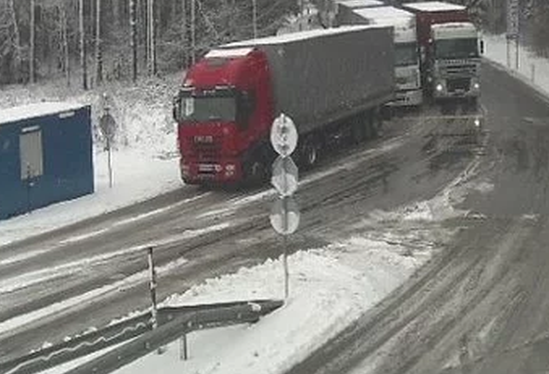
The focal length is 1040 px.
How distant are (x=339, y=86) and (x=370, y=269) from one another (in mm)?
15023

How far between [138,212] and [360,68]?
12054mm

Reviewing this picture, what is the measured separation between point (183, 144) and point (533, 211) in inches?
364

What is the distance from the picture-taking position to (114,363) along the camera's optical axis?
11499mm

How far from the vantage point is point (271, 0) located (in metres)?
64.6

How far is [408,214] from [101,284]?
23.4 ft

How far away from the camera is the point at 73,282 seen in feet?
57.6

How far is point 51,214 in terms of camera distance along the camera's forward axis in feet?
79.8

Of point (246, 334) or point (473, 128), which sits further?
point (473, 128)

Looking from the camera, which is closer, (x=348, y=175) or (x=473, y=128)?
(x=348, y=175)

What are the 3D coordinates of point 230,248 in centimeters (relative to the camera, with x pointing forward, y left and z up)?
(1936, 81, -114)

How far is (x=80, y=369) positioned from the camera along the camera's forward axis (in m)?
10.9

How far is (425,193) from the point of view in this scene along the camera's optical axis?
23.9 metres

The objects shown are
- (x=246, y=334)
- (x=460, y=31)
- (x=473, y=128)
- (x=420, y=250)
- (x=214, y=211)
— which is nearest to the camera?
(x=246, y=334)

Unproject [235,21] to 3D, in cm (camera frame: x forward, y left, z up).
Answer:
(5983, 219, 932)

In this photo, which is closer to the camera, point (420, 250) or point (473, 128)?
point (420, 250)

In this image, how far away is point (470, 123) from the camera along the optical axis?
122 ft

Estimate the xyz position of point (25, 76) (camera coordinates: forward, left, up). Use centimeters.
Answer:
(6435, 1510, 665)

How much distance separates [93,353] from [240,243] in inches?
290

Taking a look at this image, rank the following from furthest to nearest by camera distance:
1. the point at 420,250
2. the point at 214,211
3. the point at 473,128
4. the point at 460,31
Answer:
the point at 460,31, the point at 473,128, the point at 214,211, the point at 420,250

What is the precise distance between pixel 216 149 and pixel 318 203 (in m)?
3.68

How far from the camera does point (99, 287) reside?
56.1 feet

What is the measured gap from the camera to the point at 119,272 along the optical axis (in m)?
18.1
